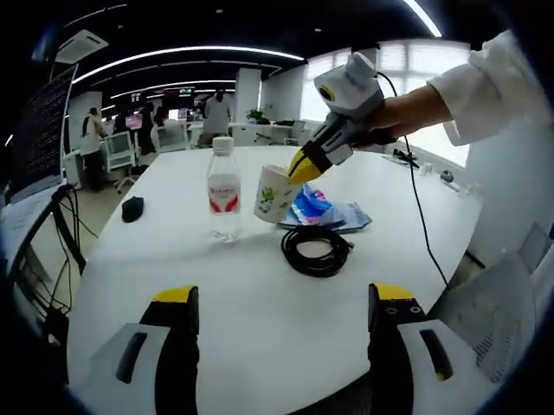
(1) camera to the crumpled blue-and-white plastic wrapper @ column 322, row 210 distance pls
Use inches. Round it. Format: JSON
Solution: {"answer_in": 15}
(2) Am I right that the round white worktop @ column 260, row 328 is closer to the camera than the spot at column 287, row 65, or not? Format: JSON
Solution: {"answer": true}
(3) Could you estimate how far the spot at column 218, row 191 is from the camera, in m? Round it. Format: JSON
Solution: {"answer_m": 0.26}
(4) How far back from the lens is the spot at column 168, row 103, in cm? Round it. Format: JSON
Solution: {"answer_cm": 234}
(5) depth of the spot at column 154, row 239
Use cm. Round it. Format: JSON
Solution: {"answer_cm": 29}
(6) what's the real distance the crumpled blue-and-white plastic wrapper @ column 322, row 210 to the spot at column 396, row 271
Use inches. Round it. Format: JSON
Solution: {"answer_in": 8}
